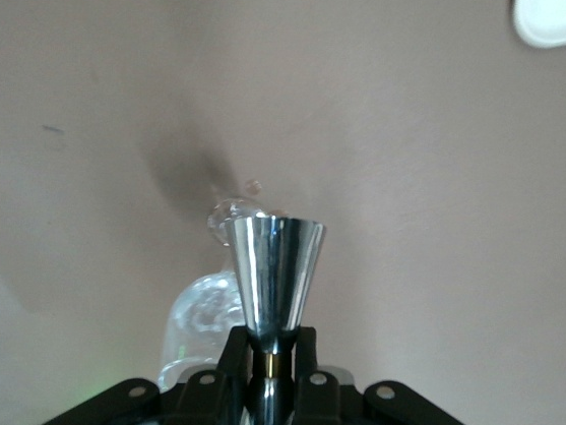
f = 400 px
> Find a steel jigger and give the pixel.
(270, 274)
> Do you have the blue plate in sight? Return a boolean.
false
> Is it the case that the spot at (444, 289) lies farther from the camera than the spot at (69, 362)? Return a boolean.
false
